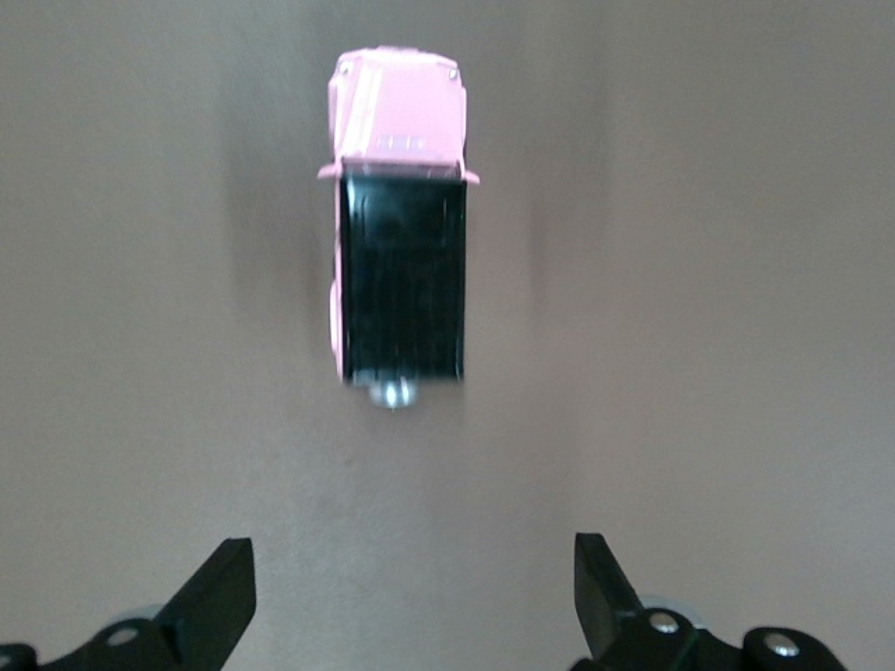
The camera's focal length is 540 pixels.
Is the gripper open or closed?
The gripper is open.
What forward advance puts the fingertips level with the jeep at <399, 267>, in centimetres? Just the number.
2.1
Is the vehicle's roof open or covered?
Covered
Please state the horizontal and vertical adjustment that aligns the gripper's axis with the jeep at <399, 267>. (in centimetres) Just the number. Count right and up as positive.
-0.7, +8.5
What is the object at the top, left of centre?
A pink and black toy jeep
